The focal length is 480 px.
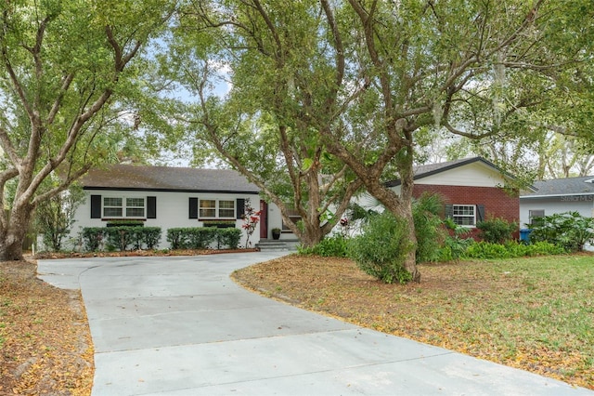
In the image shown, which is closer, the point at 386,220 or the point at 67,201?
the point at 386,220

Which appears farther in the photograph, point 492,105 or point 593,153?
point 492,105

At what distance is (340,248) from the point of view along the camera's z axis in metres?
15.8

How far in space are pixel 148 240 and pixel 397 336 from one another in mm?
15379

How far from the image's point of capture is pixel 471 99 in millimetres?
9781

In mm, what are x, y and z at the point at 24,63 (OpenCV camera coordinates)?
(-7609, -3746, 13461)

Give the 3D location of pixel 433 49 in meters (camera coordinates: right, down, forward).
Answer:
(2.44, -2.64, 8.60)

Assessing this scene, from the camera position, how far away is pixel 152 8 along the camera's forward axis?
9766 millimetres

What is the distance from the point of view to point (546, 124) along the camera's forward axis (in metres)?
8.97

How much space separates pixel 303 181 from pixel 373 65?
359 inches

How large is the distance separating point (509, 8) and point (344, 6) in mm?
3995

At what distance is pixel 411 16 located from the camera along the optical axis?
8328 mm

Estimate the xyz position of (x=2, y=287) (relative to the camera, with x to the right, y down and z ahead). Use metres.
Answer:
(-5.56, 1.69, 9.09)

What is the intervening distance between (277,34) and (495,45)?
4.22 meters

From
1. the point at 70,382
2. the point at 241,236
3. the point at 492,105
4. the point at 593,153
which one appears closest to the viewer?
the point at 70,382

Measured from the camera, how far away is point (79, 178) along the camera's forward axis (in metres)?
17.6

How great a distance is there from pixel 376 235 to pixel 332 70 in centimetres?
373

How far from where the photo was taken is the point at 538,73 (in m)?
8.43

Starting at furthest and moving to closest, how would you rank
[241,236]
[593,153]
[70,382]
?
[241,236] > [593,153] > [70,382]

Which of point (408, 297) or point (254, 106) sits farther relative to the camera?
point (254, 106)

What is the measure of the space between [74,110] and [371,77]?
9.70m

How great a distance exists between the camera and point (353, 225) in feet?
60.1

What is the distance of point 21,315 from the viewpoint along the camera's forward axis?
689 cm
